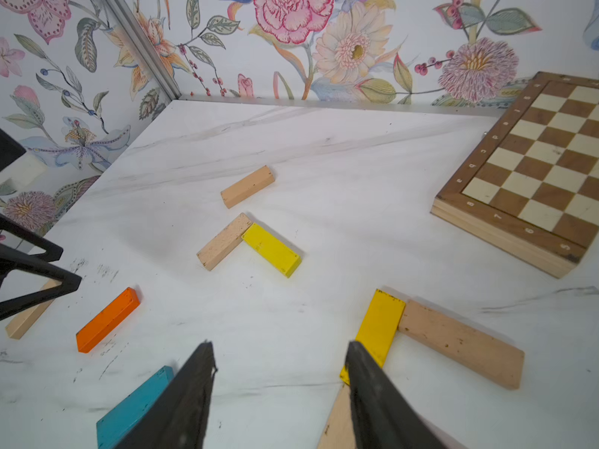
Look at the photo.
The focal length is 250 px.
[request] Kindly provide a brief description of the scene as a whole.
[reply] Several rectangular blocks, some plain beige and others yellow, orange or teal, are scattered across a white surface with grey veining. A brown and cream checkered board rests at the right, and a colourful floral pattern covers the background. Black gripper fingers extend into view from the bottom and left edges.
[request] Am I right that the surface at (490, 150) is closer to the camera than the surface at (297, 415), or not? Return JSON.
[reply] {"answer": false}
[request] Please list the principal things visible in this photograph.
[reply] Rectangular blocks, a checkered board, a floral backdrop, black gripper fingers
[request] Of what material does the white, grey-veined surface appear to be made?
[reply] Marble or a marble-look material
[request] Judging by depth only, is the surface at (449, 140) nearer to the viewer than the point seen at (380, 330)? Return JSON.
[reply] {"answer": false}
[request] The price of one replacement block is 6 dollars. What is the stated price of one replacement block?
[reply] The stated price of one replacement block is 6 dollars.
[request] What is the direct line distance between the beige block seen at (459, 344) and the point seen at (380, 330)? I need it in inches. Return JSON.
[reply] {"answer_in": 2.6}
